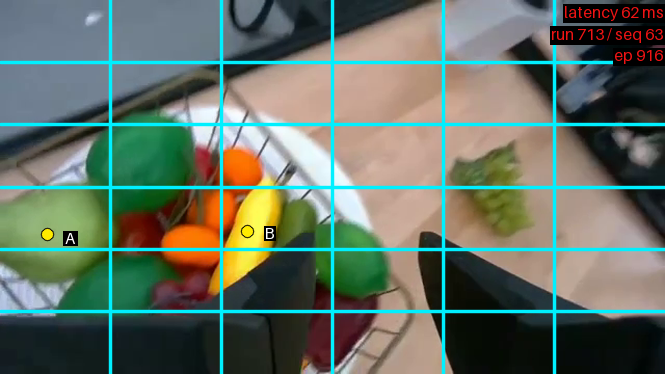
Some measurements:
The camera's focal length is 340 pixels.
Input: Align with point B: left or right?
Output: Relative to the end effector, point B falls on the left.
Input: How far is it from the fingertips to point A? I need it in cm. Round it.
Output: Point A is located 22cm from the end effector's fingertips.
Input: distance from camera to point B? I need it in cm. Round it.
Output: The depth at point B is 26cm.
